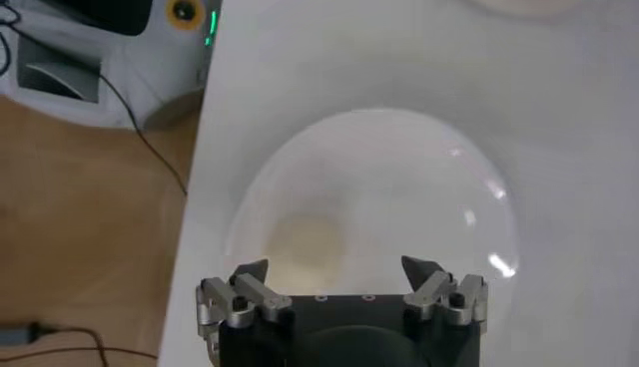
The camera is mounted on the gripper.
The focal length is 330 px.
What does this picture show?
It shows a robot gripper above a large, round, whitish object on a white table, with a white machine and brown floor off to the left.
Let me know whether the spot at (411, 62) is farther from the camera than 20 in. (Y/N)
N
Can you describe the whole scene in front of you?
My black and silver gripper is over a white table, with a large, round, pale and shiny object below it that has a faint beige patch. To the left, beyond the table edge, there is a brown floor with dark cables and a white machine with small green lights. Part of another pale, rounded object shows at the top edge.
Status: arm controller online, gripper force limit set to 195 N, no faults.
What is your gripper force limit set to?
The gripper force limit is set to 195 N.
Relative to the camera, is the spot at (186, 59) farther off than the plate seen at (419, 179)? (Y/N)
Y
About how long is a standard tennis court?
A standard tennis court is about 23.8 metres long.
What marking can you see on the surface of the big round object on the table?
It has a blurry beige patch and a few bright, shiny highlights.
